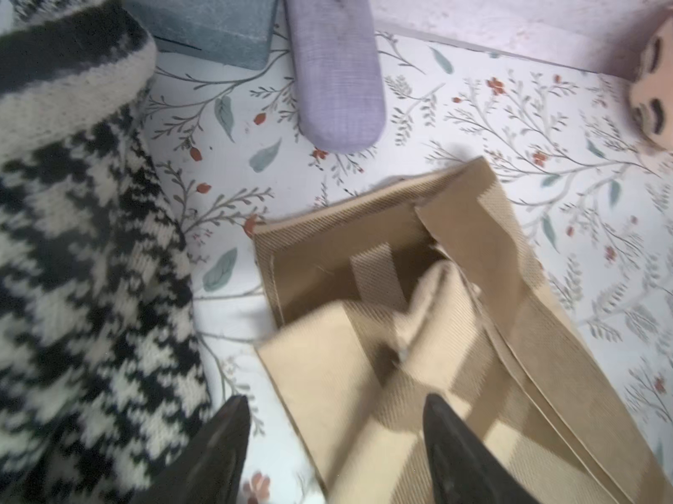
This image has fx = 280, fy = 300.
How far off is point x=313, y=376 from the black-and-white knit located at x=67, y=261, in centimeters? 13.3
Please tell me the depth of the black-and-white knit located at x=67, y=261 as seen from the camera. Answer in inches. 4.3
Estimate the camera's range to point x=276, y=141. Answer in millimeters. 204
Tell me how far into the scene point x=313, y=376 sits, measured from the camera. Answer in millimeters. 181
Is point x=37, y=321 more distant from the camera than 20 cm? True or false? false
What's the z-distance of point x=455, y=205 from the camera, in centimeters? 21.9
